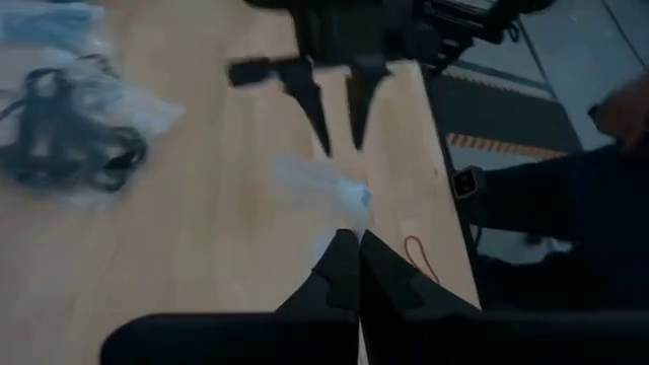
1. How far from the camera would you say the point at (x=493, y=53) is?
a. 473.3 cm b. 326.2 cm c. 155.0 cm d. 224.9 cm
d
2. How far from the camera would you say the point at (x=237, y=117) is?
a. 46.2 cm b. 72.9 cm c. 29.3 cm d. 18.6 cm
a
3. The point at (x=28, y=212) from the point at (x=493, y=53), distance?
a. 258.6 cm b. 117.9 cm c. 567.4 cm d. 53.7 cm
a
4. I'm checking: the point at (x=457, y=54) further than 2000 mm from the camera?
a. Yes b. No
b
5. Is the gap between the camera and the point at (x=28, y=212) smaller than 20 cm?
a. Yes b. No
b
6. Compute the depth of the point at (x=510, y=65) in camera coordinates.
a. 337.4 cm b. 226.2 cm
b
